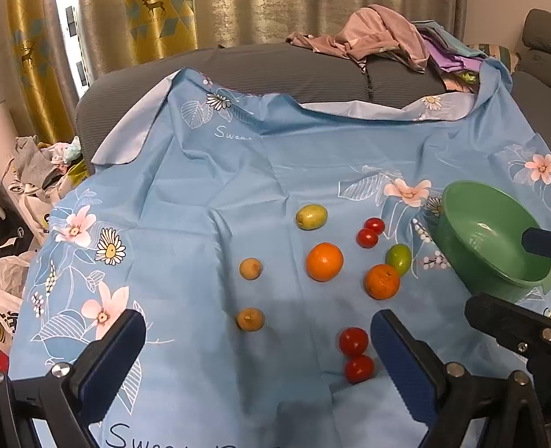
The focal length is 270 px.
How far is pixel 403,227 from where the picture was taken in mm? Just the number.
366
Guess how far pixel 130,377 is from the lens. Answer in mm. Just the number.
224
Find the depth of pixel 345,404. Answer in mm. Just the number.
191
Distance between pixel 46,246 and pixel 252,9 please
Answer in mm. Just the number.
1021
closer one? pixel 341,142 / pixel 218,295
pixel 218,295
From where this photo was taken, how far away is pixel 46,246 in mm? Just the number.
342
